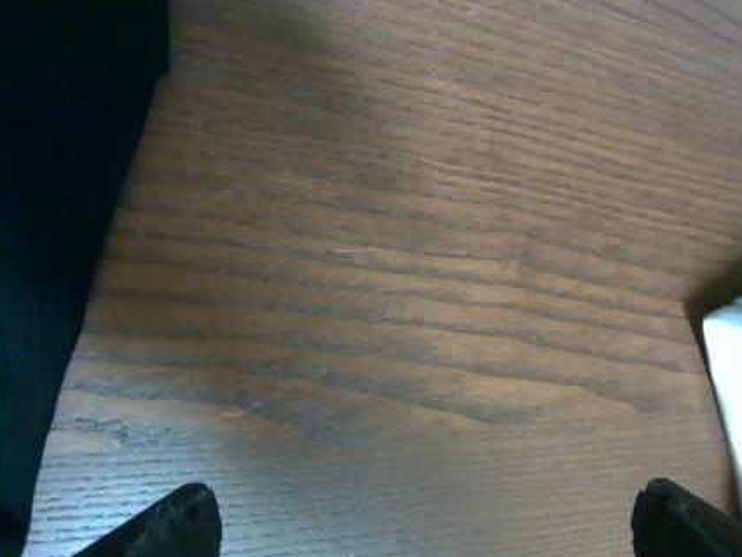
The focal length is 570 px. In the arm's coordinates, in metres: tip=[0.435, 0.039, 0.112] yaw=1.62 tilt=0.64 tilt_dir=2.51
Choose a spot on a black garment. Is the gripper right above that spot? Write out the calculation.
Black garment: pixel (11, 79)
Spot straight below the gripper: (282, 407)
Gap right in the image ~ -0.083 m
Gap up in the image ~ 0.102 m
Image right, in the arm's axes = (cos(yaw), sin(yaw)) = (cos(1.62), sin(1.62)) = (-0.049, 0.999)
Image up, in the arm's axes = (-sin(yaw), cos(yaw)) = (-0.999, -0.049)
Move = gap right * image right + gap up * image up = -0.083 * (-0.049, 0.999) + 0.102 * (-0.999, -0.049) = (-0.098, -0.088) m
New position = tip + move = (0.435, 0.039) + (-0.098, -0.088) = (0.337, -0.049) m
Length of the move = sqrt((-0.098)**2 + (-0.088)**2) = 0.132 m
Lined up (within 0.02 m)? 0.132 >= 0.02, so no
